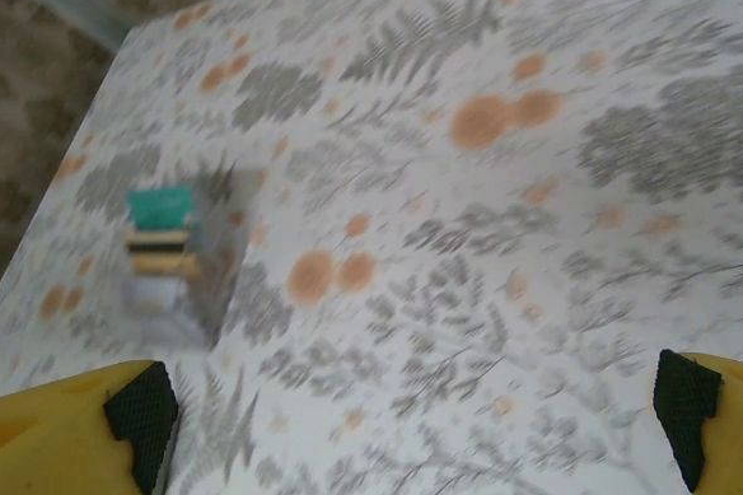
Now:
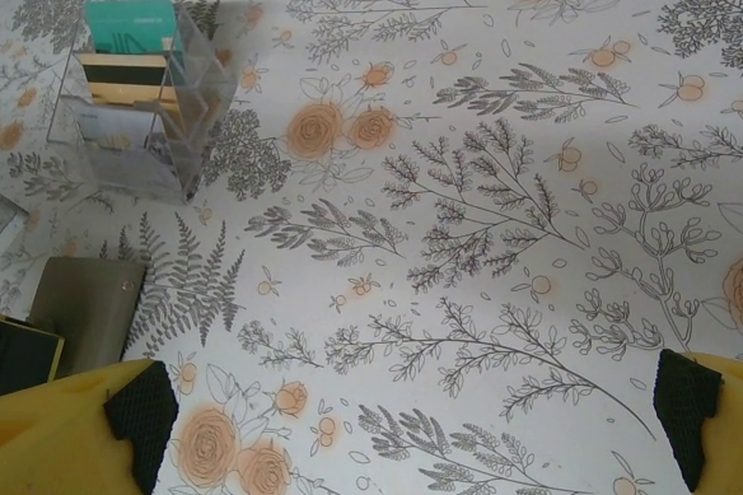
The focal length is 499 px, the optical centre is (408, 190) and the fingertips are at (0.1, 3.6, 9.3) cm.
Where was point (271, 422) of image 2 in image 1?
out of view
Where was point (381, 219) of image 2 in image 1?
[366, 355]
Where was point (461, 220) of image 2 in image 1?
[431, 351]
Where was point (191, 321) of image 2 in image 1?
[216, 462]
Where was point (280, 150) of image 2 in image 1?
[284, 298]
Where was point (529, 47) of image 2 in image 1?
[476, 190]
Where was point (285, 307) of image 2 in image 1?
[292, 442]
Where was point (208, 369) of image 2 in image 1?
out of view
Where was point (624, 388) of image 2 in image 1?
out of view
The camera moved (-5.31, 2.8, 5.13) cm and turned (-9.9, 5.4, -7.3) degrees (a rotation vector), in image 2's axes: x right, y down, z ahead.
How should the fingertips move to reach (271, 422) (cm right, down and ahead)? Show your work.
Match in image 1: out of view, so can't triangulate
Depth: about 26.4 cm
Right of the camera = (x - centre x) * depth / focal length = (271 - 408) * 26.4 / 499 = -7.2 cm
Down from the camera = (y - centre y) * depth / focal length = (422 - 190) * 26.4 / 499 = 12.3 cm
Offset = (right, down, depth) - fingertips = (-7.2, 12.3, 26.4) - (0.1, 3.6, 9.3) = (-7.3, 8.7, 17.1) cm
Would the fingertips close on that exact spot? no
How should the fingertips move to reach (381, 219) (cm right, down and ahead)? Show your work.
Match in image 1: (366, 355)
Lens distortion: small
Without the rotation = (366, 355) rotated by (9.9, -5.4, 7.3) degrees = (306, 256)
Parallax in x = 306 - 381 = -75 px
Pixels from centre = 306 - 408 = -102 px
Depth = (focal length * move right - pixels from centre * move ahead) / parallax = (499 * (-5.31) - (-102) * 5.13) / (-75) = (-2649.69 - (-523.26)) / (-75) = -2126.43 / (-75) = 28.4 cm
Right of the camera = (x - centre x) * depth / focal length = (381 - 408) * 28.4 / 499 = -1.5 cm
Down from the camera = (y - centre y) * depth / focal length = (219 - 190) * 28.4 / 499 = 1.7 cm
Offset = (right, down, depth) - fingertips = (-1.5, 1.7, 28.4) - (0.1, 3.6, 9.3) = (-1.6, -1.9, 19.1) cm
Would the fingertips close on that exact spot? no
